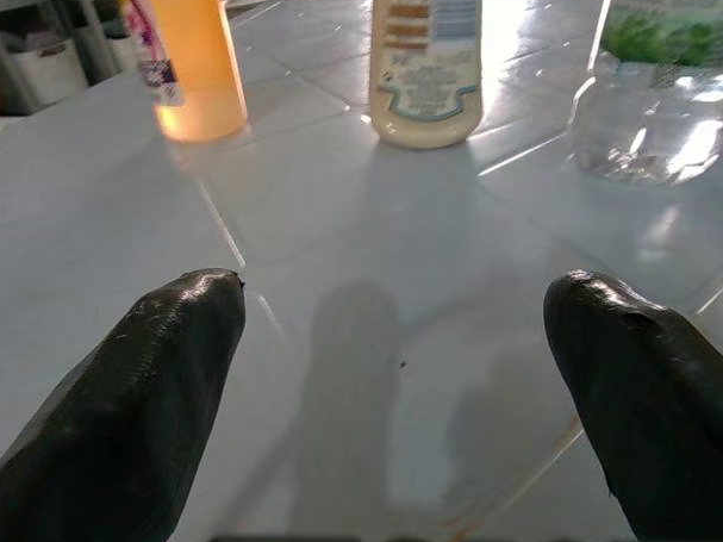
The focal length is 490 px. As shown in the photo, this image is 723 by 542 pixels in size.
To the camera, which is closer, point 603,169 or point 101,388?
point 101,388

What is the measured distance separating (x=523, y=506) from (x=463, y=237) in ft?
0.366

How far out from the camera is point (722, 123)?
19.7cm

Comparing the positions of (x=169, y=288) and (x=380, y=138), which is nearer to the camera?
(x=169, y=288)

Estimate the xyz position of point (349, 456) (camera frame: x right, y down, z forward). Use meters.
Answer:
(-0.003, 0.050, 0.131)

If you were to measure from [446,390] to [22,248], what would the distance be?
20.2cm

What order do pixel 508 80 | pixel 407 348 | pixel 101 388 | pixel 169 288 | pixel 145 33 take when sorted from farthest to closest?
1. pixel 508 80
2. pixel 145 33
3. pixel 407 348
4. pixel 169 288
5. pixel 101 388

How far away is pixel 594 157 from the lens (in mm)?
228

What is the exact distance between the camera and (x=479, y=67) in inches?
9.49

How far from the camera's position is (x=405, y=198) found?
231mm

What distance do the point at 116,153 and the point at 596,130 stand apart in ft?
0.897

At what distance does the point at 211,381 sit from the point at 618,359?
6.7 cm

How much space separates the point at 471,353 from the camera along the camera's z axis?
0.507ft

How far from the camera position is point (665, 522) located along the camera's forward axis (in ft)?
0.224

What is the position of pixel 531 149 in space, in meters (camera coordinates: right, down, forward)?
(0.092, -0.065, 0.260)

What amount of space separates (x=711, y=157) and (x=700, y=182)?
0.017 meters

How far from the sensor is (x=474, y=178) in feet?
0.789

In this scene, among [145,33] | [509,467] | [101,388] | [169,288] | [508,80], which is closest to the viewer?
[101,388]

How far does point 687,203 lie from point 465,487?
0.561 feet

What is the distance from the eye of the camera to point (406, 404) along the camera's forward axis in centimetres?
14.2

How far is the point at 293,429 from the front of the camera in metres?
0.138

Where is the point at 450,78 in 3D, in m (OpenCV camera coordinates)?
(0.044, -0.094, 0.236)

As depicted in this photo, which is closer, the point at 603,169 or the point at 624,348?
the point at 624,348
